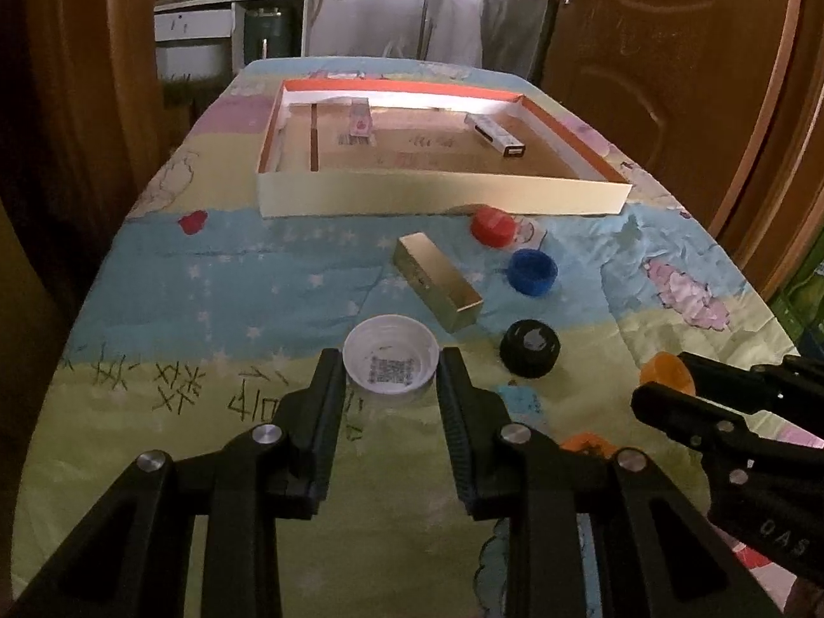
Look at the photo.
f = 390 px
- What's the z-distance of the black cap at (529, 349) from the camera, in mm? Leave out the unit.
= 177
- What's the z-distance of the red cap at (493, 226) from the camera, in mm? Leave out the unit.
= 253
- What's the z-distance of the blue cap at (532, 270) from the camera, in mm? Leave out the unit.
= 228
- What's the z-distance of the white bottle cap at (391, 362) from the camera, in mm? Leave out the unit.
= 124
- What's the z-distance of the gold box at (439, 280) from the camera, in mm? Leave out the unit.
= 202
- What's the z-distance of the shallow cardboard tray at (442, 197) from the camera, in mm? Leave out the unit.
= 267
